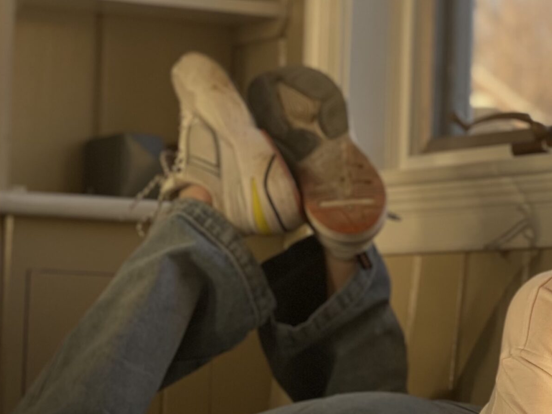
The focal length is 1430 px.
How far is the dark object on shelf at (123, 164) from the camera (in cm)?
276.4
